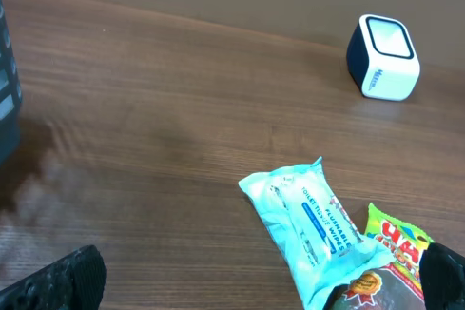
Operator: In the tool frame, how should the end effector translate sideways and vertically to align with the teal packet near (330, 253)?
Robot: It's 4.8 centimeters right and 8.9 centimeters down in the gripper's frame.
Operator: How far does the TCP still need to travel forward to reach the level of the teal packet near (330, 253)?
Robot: That'd be 9.5 centimeters.
